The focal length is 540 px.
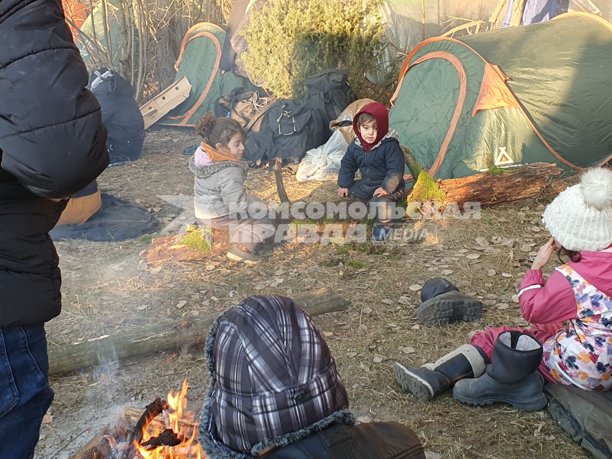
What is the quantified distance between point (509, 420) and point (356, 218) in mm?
3040

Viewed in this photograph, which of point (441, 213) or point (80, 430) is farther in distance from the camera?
point (441, 213)

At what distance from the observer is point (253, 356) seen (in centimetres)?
141

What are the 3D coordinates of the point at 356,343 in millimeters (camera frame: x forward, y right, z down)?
(3886, 361, 815)

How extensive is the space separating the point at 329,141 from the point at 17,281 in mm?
5983

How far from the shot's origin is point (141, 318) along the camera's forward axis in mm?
4259

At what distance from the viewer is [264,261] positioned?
5.17 m

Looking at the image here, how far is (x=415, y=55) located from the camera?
708 cm

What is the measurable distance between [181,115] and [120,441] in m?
8.30

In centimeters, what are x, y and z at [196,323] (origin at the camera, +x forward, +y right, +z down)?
(383, -77, 66)

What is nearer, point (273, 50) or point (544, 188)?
point (544, 188)

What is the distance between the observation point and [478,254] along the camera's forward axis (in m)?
5.03

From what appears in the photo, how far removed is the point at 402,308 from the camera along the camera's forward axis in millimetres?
4301

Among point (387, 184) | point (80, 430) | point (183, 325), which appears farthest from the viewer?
point (387, 184)

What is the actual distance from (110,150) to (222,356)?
7.53 metres

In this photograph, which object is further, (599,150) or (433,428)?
(599,150)

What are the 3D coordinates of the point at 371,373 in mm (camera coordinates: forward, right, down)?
(3562, 429, 943)

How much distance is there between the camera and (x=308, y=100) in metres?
7.72

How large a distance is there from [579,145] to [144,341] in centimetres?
535

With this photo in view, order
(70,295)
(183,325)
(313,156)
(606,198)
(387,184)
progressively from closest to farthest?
(606,198) → (183,325) → (70,295) → (387,184) → (313,156)

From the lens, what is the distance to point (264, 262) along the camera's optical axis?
5.16m

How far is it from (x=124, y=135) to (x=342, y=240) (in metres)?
4.38

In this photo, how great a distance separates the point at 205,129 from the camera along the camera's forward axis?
17.2 feet
